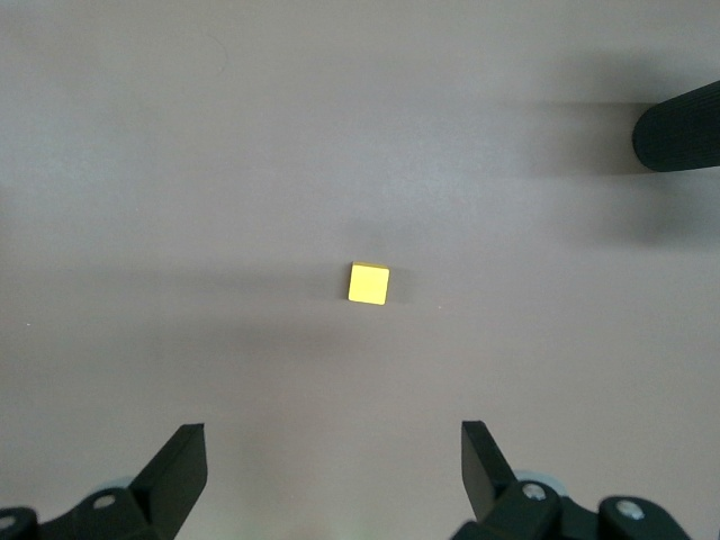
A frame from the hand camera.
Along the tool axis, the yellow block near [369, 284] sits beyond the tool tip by 428 millimeters.
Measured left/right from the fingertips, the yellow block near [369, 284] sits 24 millimeters to the right.
